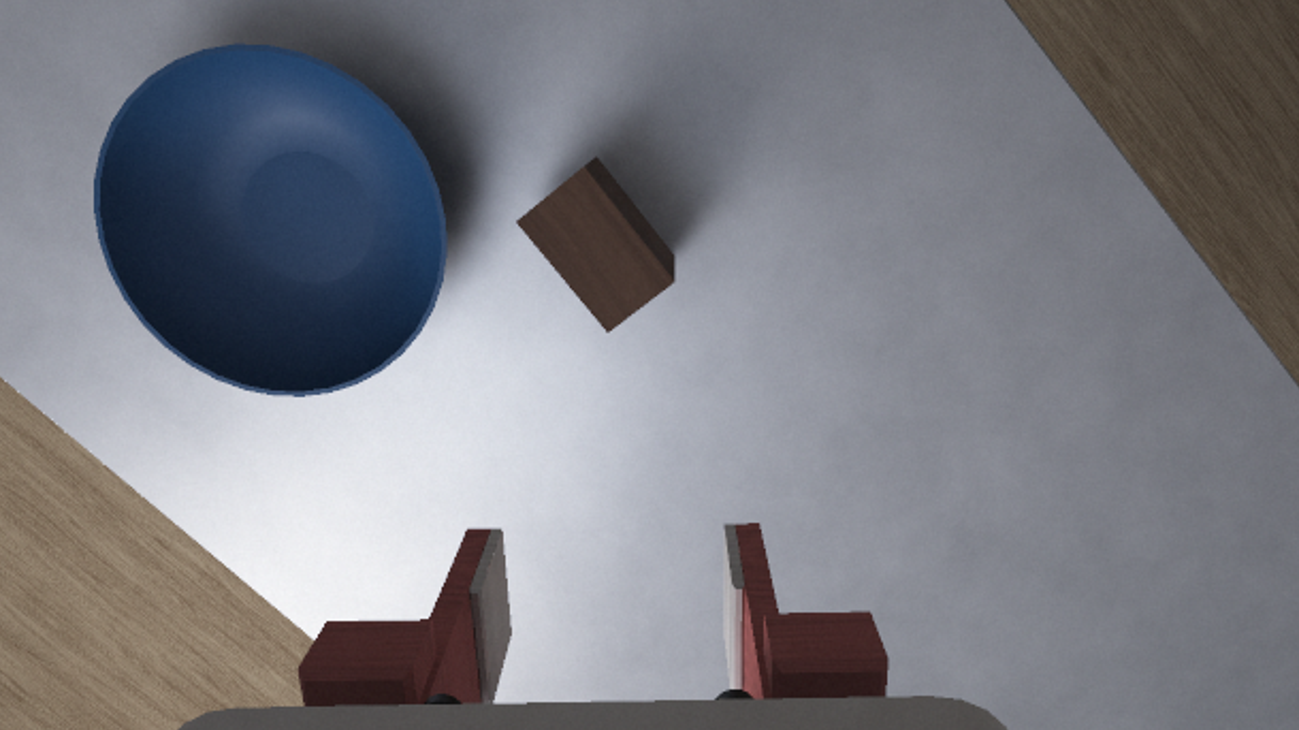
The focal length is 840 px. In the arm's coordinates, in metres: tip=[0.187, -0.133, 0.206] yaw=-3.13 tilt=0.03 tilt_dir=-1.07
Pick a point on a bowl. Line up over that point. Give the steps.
Bowl: at (269, 220)
Where the gripper would land: (654, 267)
Gap right in the image ≈ -0.223 m
Gap up in the image ≈ 0.018 m
Image right, in the arm's axes = (cos(yaw), sin(yaw)) = (cos(-3.13), sin(-3.13)) = (-1.000, -0.012)
Image up, in the arm's axes = (-sin(yaw), cos(yaw)) = (0.012, -1.000)
Move = gap right × image right + gap up × image up = -0.223 × (-1.000, -0.012) + 0.018 × (0.012, -1.000) = (0.223, -0.015) m
Goal = tip + move = (0.187, -0.133) + (0.223, -0.015) = (0.410, -0.148) m
Distance to move = √(0.223² + (-0.015)²) = 0.224 m
Lined up before the move (within 0.02 m)? 0.224 ≥ 0.02, so no
